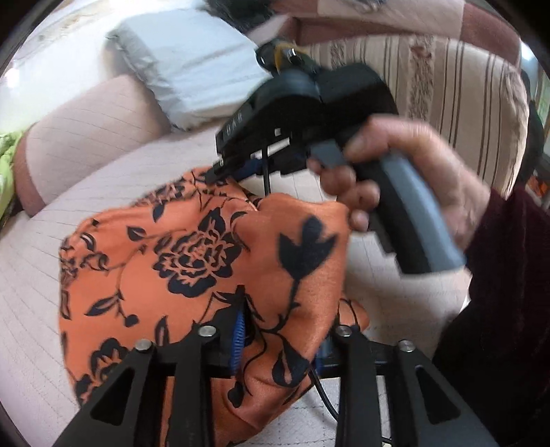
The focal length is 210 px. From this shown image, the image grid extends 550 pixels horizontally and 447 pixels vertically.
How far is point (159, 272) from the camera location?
173mm

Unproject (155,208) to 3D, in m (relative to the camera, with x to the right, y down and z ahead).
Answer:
(-0.140, -0.019, 0.221)

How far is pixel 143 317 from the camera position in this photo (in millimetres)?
138

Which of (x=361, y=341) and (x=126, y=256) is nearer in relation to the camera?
(x=361, y=341)

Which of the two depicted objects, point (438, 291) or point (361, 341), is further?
point (438, 291)

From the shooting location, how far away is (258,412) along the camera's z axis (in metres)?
0.067

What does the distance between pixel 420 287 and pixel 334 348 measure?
195 millimetres

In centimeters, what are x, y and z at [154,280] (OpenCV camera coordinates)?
(-10.9, 5.1, 16.6)

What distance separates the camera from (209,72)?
0.409 meters

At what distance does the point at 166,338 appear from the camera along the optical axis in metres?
0.129

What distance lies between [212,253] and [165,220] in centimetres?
7.7

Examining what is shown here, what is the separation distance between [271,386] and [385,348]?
51mm

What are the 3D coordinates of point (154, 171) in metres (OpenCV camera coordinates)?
(-0.242, -0.109, 0.374)

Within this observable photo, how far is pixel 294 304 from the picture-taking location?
0.245 ft

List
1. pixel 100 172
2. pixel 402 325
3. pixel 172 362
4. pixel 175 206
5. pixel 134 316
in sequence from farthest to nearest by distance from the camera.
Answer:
pixel 100 172, pixel 175 206, pixel 402 325, pixel 134 316, pixel 172 362

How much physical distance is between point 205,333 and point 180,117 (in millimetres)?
471

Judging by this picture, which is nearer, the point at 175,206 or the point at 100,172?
the point at 175,206

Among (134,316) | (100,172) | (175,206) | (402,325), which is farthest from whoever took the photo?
(100,172)

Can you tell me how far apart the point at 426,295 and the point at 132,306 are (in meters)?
0.304

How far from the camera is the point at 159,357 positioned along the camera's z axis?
0.206ft

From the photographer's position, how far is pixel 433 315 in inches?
6.83

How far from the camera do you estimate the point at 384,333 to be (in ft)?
0.550

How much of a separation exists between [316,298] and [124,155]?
0.584 meters
